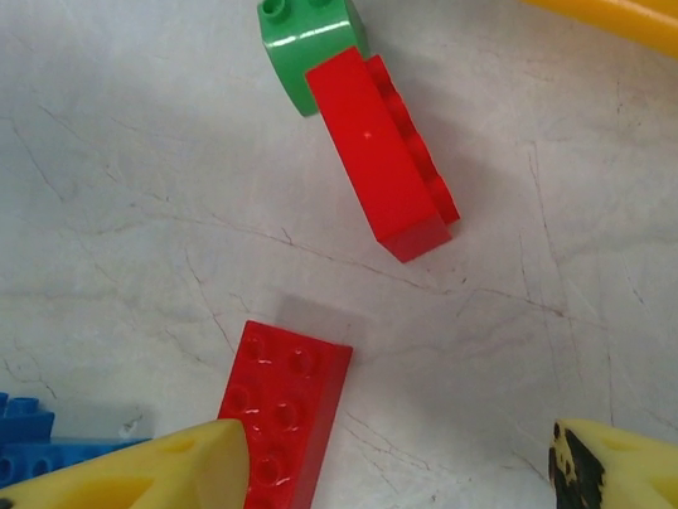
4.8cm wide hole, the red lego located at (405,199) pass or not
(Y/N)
Y.
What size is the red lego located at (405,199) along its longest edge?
Roughly 6.8cm.
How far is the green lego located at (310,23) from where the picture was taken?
Roughly 16.6cm.
